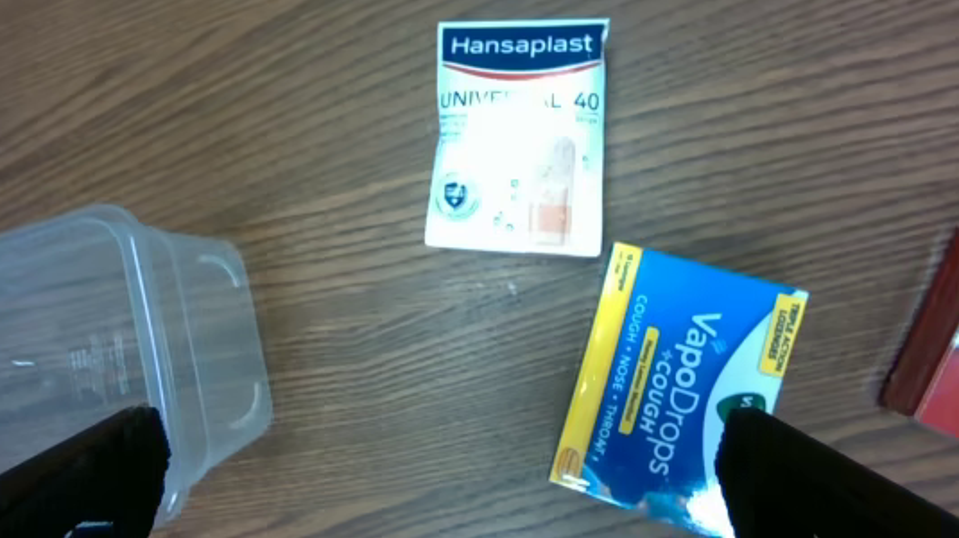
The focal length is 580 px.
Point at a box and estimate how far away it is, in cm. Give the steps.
Position in the image: (696, 325)
Edge pixels: (640, 509), (712, 268)
Apparent size = √((712 − 640)² + (509 − 268)²) = 252 px
Physical size ≈ 10.7 cm
Distance = focal length × physical size / apparent size = 580 × 10.7 / 252 = 24.6 cm
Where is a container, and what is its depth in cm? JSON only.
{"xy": [77, 318], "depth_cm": 35.4}
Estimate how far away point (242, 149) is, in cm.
33.6
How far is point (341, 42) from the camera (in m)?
0.33
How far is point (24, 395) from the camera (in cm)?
35.9
